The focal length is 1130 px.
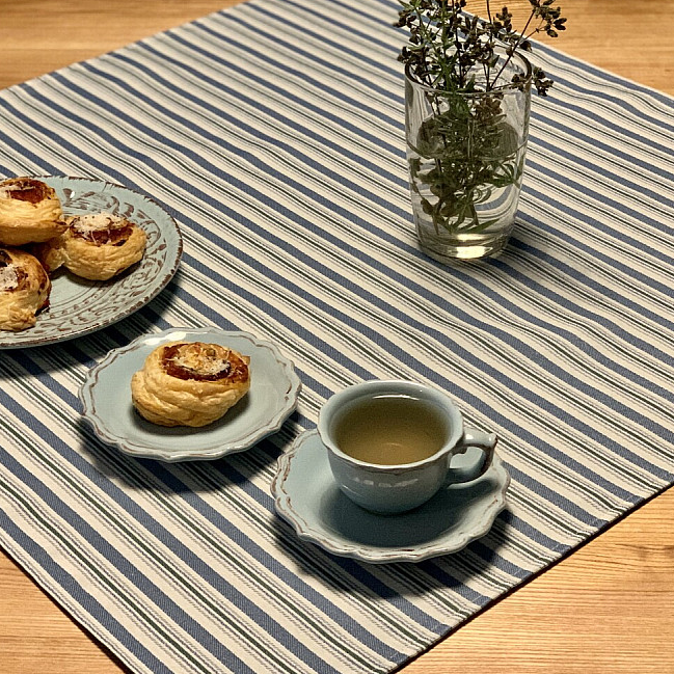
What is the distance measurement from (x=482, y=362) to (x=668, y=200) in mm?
360

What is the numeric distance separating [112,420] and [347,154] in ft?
1.76

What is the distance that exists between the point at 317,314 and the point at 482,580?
35cm

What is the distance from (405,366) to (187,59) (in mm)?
729

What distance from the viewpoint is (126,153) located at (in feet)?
4.33

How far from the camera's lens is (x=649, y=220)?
1.17m

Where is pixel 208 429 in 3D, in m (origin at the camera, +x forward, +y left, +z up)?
(0.88, 0.10, -0.07)

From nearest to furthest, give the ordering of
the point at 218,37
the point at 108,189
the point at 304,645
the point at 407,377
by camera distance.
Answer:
1. the point at 304,645
2. the point at 407,377
3. the point at 108,189
4. the point at 218,37

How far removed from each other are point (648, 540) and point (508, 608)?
0.41 feet

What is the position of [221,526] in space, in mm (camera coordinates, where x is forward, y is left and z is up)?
(821, 84, -137)

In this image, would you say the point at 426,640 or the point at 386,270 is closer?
the point at 426,640

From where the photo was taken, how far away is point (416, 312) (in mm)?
1044

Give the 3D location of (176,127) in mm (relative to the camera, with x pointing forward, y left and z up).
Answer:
(1370, 197, 256)

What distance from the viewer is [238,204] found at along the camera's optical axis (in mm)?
1217

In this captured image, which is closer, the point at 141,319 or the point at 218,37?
the point at 141,319

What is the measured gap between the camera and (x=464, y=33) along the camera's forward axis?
3.29 ft

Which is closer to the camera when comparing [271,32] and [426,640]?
[426,640]

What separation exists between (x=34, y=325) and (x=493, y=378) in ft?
1.32

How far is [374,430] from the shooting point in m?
0.81

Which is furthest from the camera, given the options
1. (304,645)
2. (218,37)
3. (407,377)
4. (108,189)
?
(218,37)

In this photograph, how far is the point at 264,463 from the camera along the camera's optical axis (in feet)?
2.87

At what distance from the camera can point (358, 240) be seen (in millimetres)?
1154

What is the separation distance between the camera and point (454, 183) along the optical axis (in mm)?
1056
